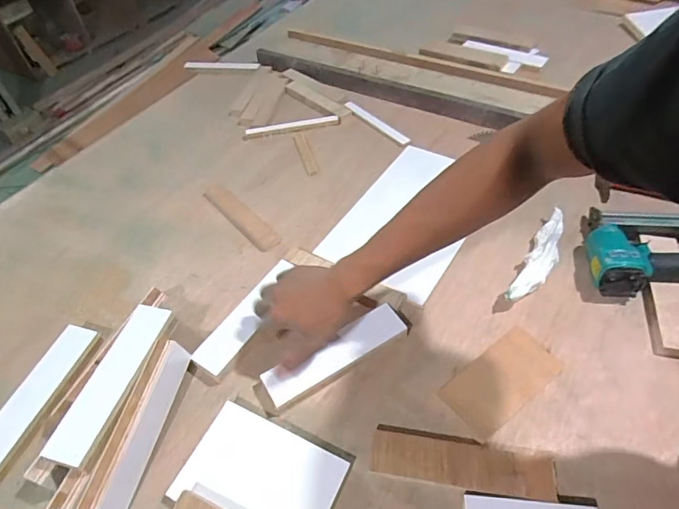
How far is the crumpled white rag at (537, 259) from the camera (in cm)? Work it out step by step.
Edge pixels: (561, 209), (514, 301)
True size ≈ 15.4 cm
Apparent size = √((561 − 514)² + (301 − 209)²) = 103 px
Focal length ≈ 450 px
Depth = focal length × true size / apparent size = 450 × 15.4 / 103 = 67.3 cm
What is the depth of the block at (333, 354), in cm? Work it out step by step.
Edge pixels: (259, 400), (403, 316)
True size ≈ 22.4 cm
Apparent size = √((403 − 259)² + (400 − 316)²) = 167 px
Depth = focal length × true size / apparent size = 450 × 22.4 / 167 = 60.4 cm
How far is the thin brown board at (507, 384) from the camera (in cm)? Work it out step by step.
Edge pixels: (460, 418), (541, 343)
True size ≈ 14.0 cm
Apparent size = √((541 − 460)² + (418 − 343)²) = 110 px
Depth = focal length × true size / apparent size = 450 × 14.0 / 110 = 57.3 cm
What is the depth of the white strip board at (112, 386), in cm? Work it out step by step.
Edge pixels: (160, 308), (57, 463)
True size ≈ 22.2 cm
Apparent size = √((160 − 57)² + (463 − 308)²) = 186 px
Depth = focal length × true size / apparent size = 450 × 22.2 / 186 = 53.7 cm
